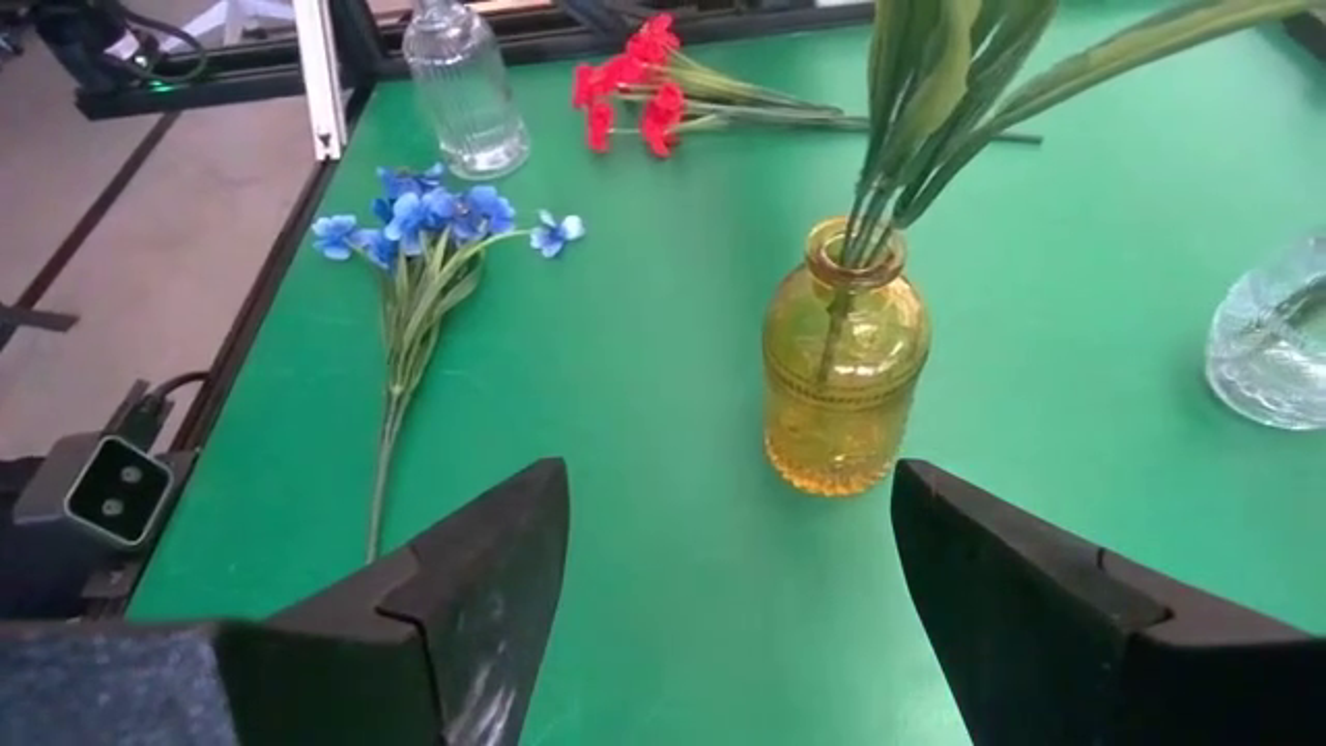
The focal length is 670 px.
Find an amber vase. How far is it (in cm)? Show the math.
Pixel: (844, 320)
Opposite edges: (762, 339), (917, 378)
Apparent span = sqrt((917 - 762)**2 + (378 - 339)**2) = 160 px
Real span ~ 5.9 cm
Distance = focal length * real span / apparent span = 670 * 5.9 / 160 = 24.7 cm
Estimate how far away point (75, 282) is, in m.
1.85
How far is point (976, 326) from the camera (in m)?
0.36
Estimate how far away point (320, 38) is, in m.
0.53
